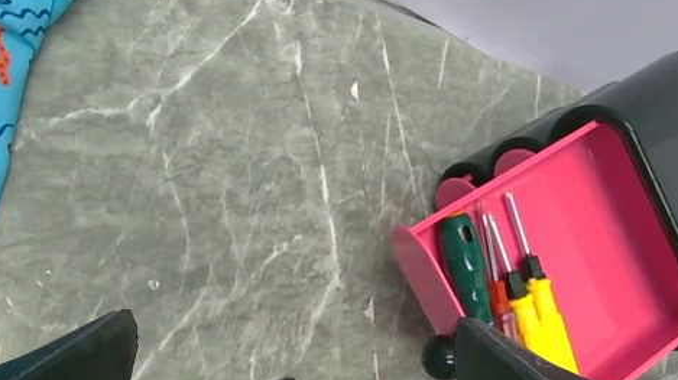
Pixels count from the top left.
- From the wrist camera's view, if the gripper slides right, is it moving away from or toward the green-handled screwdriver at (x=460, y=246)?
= toward
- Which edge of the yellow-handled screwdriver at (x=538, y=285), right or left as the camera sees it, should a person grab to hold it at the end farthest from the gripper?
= right
